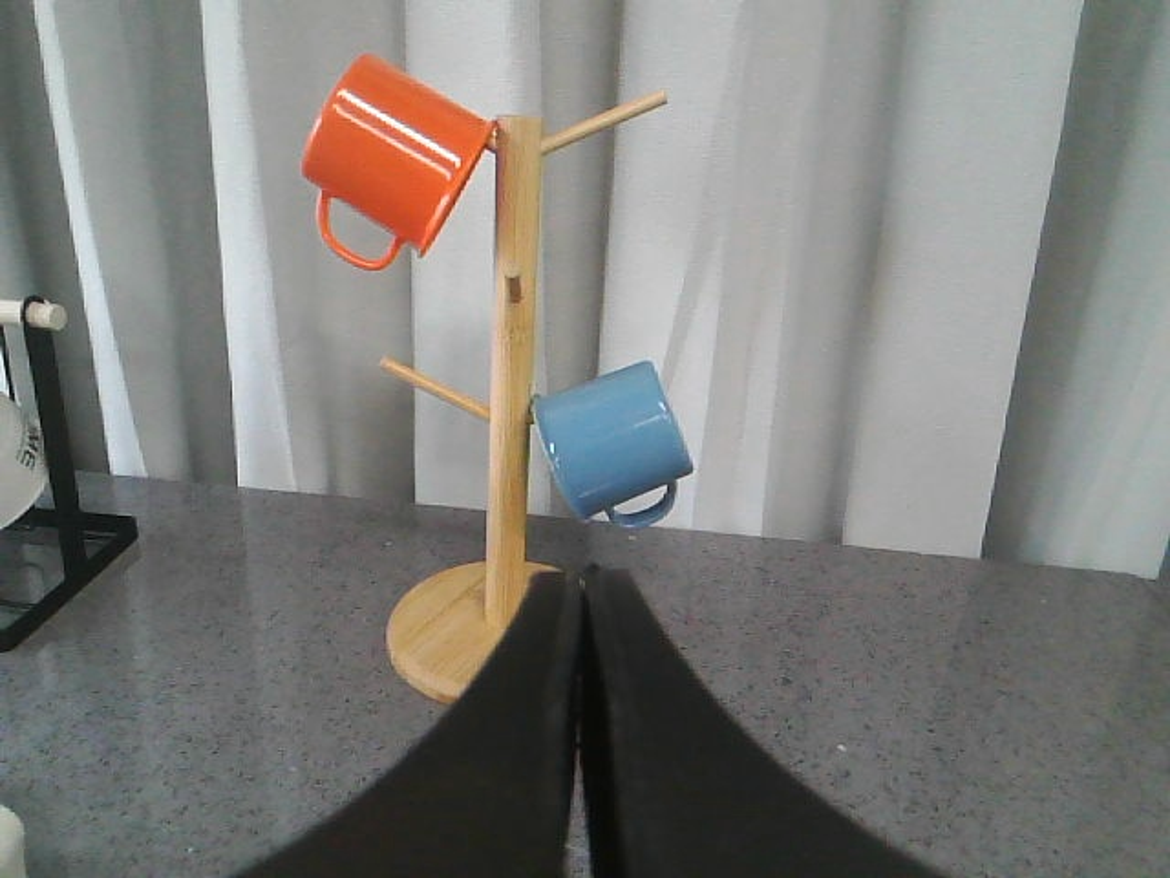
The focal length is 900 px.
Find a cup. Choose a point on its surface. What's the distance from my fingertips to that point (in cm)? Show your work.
Where the fingertips would meet: pixel (602, 664), depth ≈ 11.7 cm
Cup: pixel (392, 147), depth ≈ 41.3 cm
Forward = object depth − fingertip depth = 41.3 − 11.7 = 29.6 cm
Right of the fingertips ≈ -8.8 cm
Down from the fingertips ≈ -15.5 cm
Distance = √(forward² + right² + down²) = √(29.6² + (-8.8)² + (-15.5)²) = 34.6 cm
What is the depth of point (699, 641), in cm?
53.6
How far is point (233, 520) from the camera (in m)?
0.64
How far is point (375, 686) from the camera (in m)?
0.48
